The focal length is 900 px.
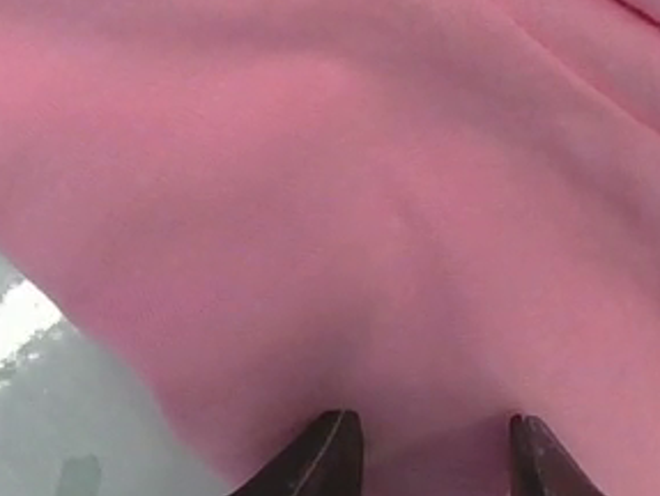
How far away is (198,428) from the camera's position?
15.0 cm

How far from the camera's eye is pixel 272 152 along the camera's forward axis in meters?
0.141

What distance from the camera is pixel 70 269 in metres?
0.145

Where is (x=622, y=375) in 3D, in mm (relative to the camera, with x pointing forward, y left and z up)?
(150, -51, -22)

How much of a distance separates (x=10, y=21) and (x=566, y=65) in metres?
0.083

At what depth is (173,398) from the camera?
14.9 cm

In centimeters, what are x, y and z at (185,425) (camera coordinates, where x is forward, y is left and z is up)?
(15.0, 2.3, -2.9)

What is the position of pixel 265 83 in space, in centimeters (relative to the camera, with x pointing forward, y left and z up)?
(14.0, 0.9, 2.5)

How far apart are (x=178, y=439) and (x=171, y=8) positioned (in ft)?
0.224

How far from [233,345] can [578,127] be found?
0.215 feet

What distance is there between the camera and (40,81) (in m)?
0.140

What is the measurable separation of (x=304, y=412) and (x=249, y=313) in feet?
0.062

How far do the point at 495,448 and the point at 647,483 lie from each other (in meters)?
0.029

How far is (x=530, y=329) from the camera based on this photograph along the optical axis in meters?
0.147

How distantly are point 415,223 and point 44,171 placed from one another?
0.056 meters

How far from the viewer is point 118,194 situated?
142 millimetres

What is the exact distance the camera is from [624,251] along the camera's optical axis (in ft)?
0.482

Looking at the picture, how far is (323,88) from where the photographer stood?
141 millimetres
